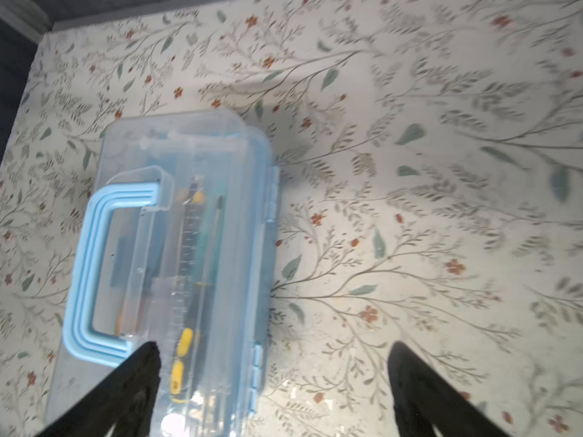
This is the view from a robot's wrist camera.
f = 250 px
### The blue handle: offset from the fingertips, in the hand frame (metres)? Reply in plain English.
In gripper coordinates, the offset from the fingertips to the blue handle is 0.12 m to the left, 0.01 m up and 0.12 m forward.

